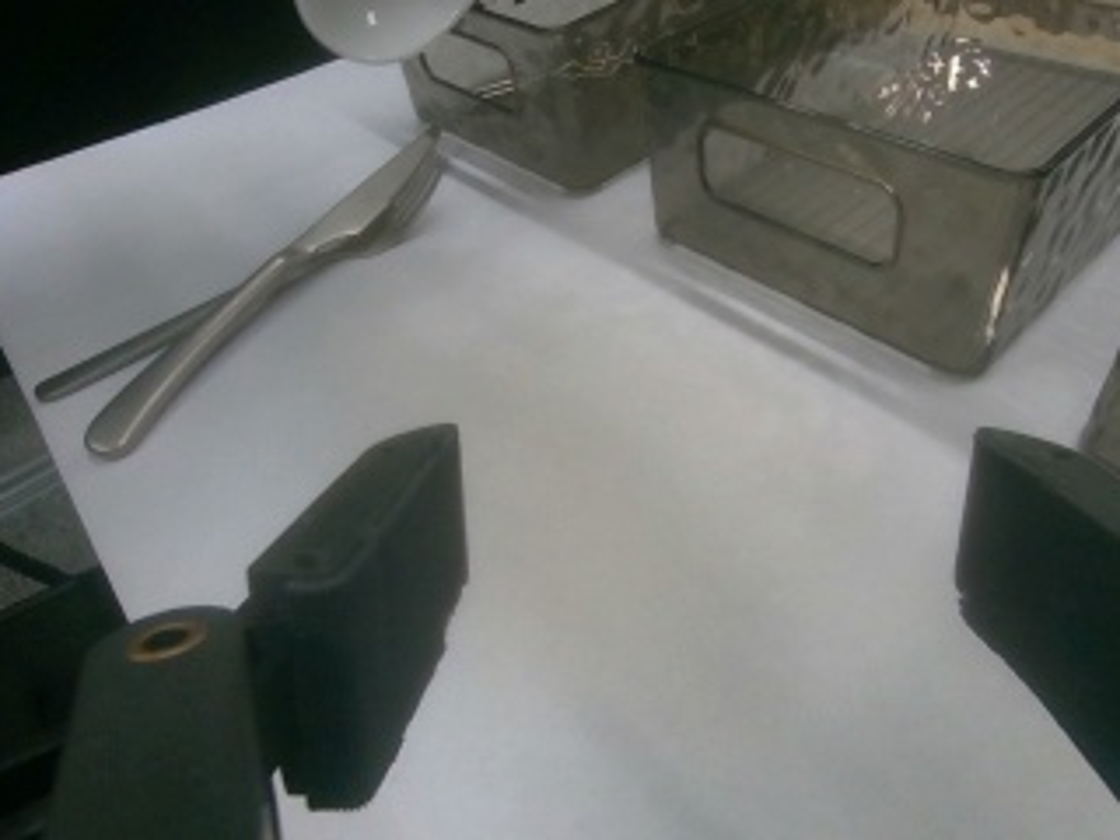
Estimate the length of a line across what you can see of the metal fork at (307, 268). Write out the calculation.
True span ≈ 20.1 cm
Endpoints: (87, 445), (440, 163)
Span in the image = √((440 - 87)² + (445 - 163)²) = 452 px
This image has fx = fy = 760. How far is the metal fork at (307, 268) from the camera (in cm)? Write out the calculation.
Depth = focal length · true span / span in the image = 760 · 20.1 / 452 = 33.8 cm
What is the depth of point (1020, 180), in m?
0.201
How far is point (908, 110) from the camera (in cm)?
38.6
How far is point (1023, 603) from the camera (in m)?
0.089
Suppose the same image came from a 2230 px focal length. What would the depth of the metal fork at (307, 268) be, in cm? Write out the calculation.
Depth = focal length · true span / span in the image = 2230 · 20.1 / 452 = 99.2 cm
